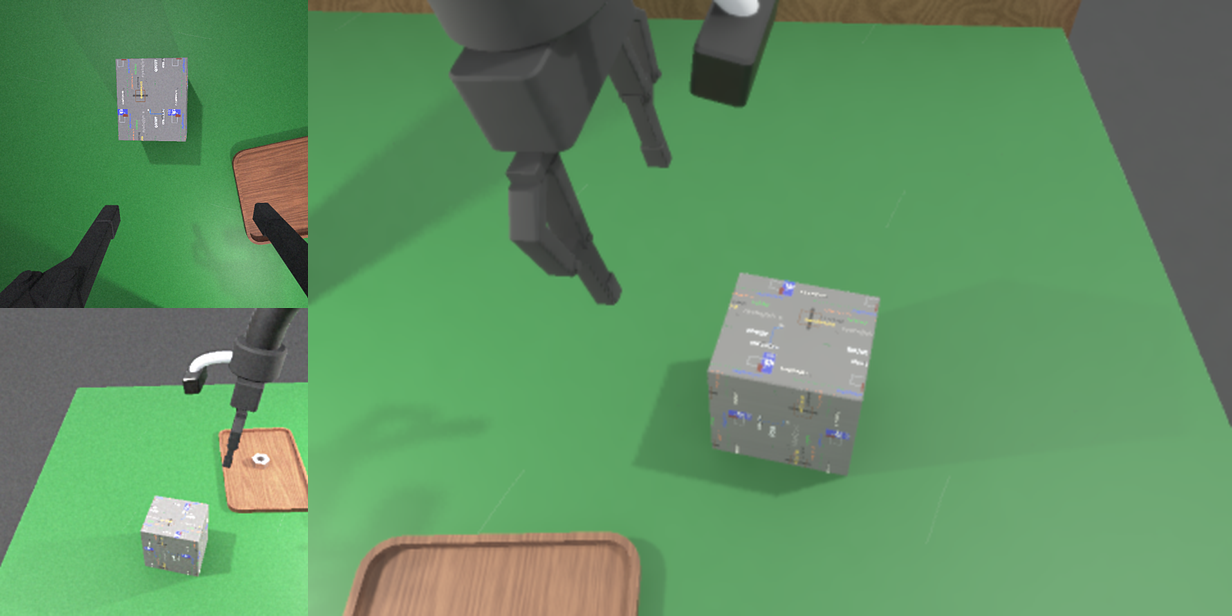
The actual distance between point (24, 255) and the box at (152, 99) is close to 17.1 inches.
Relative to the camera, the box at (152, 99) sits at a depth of 8.7 inches.
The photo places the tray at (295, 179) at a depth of 11.2 inches.
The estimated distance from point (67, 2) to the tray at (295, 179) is 19.0 inches.
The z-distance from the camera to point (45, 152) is 14.6 inches.
